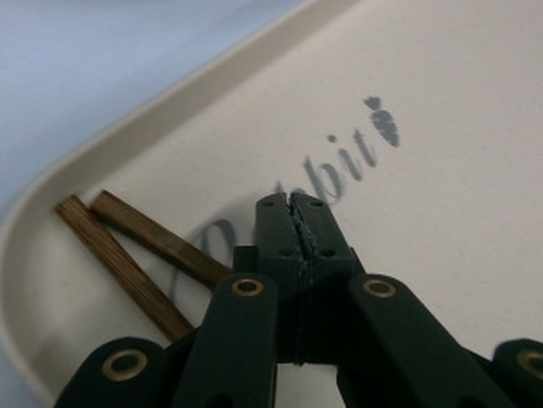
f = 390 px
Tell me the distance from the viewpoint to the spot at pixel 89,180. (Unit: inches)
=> 4.3in
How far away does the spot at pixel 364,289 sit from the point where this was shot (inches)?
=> 2.8in
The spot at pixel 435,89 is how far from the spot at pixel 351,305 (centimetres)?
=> 11.4cm
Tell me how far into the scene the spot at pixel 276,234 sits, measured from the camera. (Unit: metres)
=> 0.082m
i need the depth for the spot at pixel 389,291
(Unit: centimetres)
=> 7.1cm
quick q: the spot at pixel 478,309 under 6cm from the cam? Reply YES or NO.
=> NO
